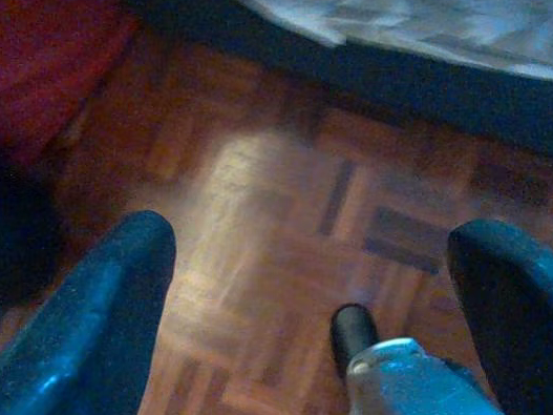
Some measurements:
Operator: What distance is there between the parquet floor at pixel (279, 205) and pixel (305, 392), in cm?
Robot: 27.8 cm.
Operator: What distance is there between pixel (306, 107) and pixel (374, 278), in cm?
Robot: 27.7 cm.
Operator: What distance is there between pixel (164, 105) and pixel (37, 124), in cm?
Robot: 18.0 cm.
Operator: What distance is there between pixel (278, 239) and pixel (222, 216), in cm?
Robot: 9.1 cm.
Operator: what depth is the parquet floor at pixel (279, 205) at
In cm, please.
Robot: 63.8 cm.
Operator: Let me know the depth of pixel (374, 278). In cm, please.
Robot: 62.1 cm.
